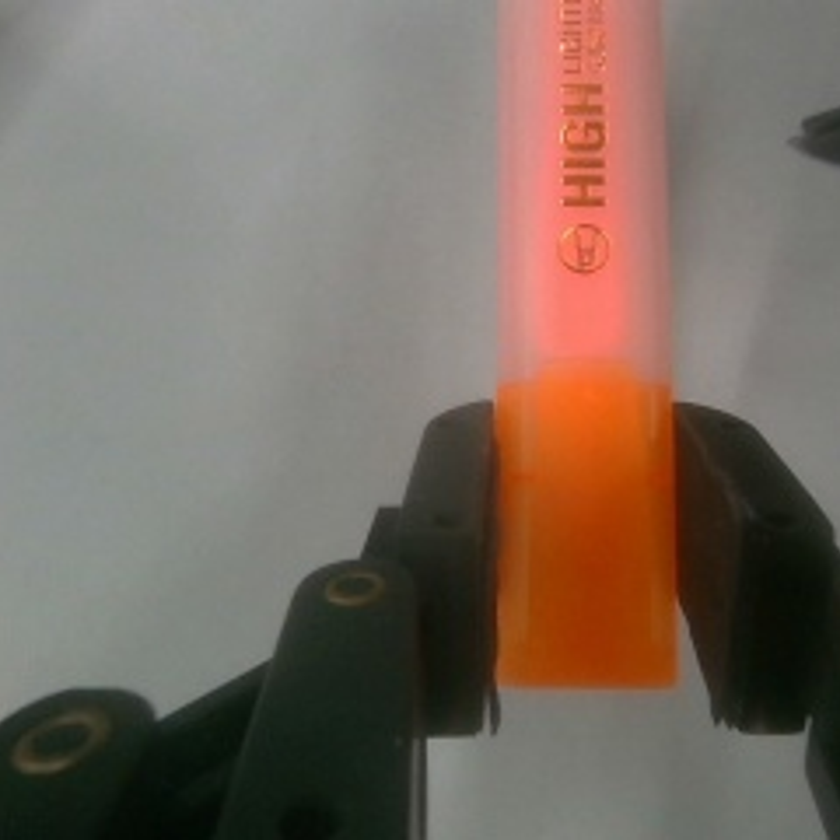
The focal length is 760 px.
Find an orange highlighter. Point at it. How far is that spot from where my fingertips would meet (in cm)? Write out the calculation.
Where the fingertips would meet: pixel (581, 464), depth: about 11.2 cm
Orange highlighter: pixel (586, 551), depth: about 7.9 cm
Forward = object depth - fingertip depth = 7.9 - 11.2 = -3.3 cm
Right of the fingertips: about -0.3 cm
Down from the fingertips: about 0.7 cm
Distance = sqrt(forward^2 + right^2 + down^2) = sqrt((-3.3)^2 + (-0.3)^2 + 0.7^2) = 3.4 cm
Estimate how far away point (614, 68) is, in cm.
8.8
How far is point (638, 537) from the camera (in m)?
0.080
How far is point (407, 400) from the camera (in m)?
0.164
